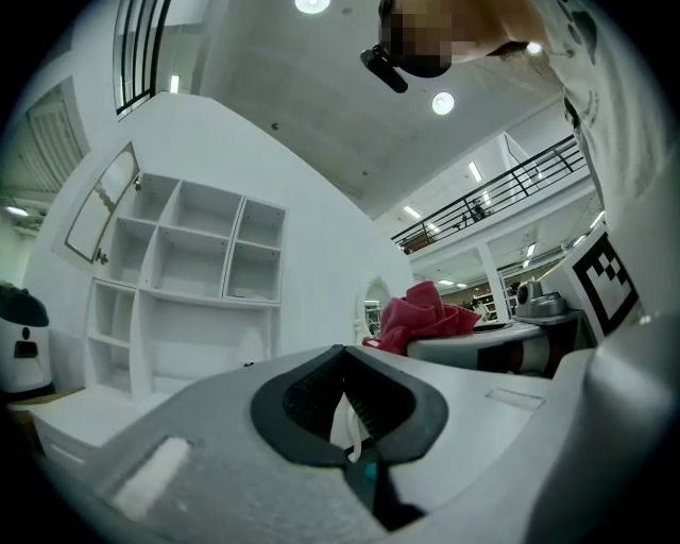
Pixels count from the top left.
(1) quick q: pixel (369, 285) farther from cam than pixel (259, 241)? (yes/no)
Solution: Yes.
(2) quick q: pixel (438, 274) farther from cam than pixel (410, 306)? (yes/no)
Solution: Yes.
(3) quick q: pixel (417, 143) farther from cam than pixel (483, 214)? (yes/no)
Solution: Yes.
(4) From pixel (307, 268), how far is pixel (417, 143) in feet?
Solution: Around 15.9 feet.
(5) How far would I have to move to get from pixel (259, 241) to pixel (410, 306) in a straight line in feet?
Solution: Around 3.7 feet.
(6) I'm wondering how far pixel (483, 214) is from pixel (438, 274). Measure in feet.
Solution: Around 8.1 feet.
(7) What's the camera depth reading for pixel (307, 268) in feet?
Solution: Around 4.0 feet.
